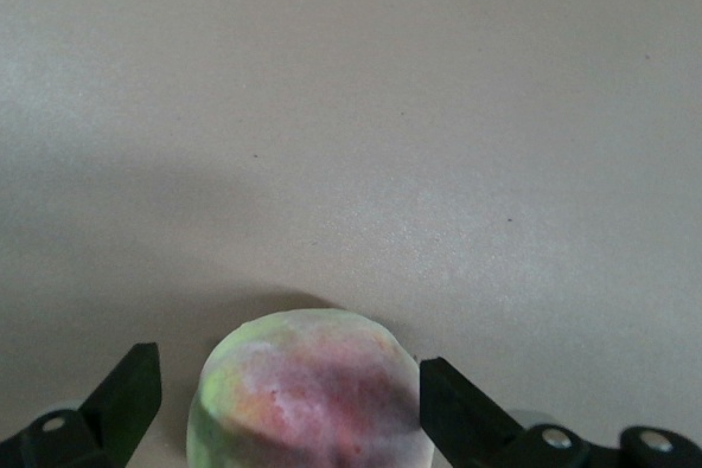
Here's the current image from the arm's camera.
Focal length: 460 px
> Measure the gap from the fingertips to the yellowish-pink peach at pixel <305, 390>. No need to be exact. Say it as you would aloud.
twenty-five millimetres
